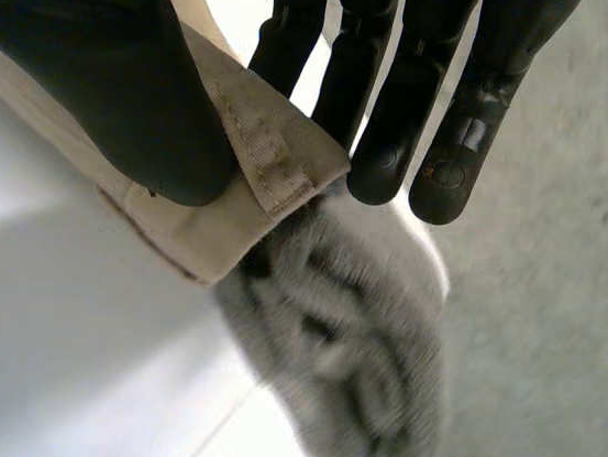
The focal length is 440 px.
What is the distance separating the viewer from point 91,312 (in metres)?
0.19

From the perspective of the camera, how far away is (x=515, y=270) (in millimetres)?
600

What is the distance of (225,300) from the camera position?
0.25 m

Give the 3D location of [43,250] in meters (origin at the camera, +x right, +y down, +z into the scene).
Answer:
(-0.112, 0.009, 0.186)

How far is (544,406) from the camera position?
642 mm

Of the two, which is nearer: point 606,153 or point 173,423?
point 173,423

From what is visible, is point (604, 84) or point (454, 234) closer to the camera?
point (604, 84)

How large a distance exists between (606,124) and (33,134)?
1.888 ft

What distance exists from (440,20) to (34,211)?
179mm

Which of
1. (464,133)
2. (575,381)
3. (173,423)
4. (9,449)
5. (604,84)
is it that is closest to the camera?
(464,133)

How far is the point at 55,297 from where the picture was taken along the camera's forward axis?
18.2cm

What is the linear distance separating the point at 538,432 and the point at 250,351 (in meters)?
0.61

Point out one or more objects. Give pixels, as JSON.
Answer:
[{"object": "grey towel", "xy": [352, 357]}]

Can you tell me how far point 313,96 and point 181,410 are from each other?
37.3 cm

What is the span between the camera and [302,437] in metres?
0.26

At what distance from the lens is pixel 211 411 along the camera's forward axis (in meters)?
0.22

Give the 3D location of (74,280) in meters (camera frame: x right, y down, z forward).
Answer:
(-0.101, 0.023, 0.191)

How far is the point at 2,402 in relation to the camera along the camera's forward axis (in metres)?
0.16
